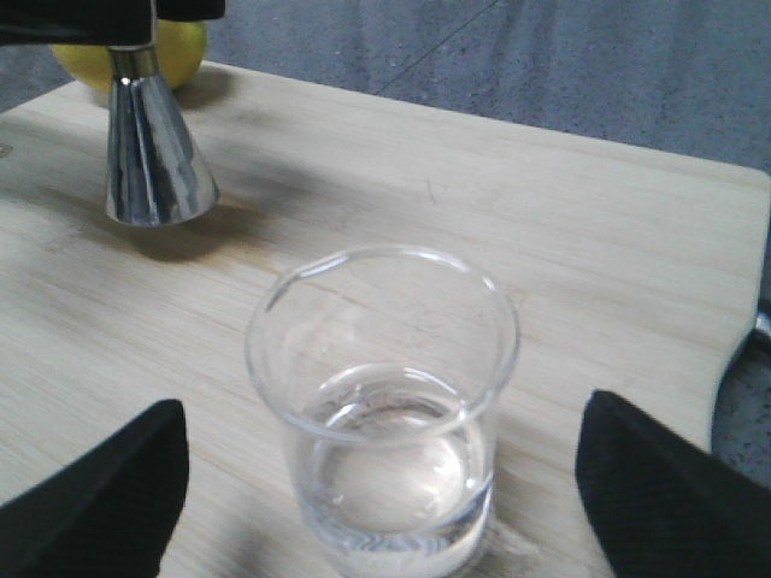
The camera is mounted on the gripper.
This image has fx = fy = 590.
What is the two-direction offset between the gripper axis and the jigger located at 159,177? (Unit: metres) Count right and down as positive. -0.081, -0.030
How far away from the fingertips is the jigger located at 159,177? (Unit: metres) 0.142
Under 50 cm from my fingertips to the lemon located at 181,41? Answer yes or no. yes
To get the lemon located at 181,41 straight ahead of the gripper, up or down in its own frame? up
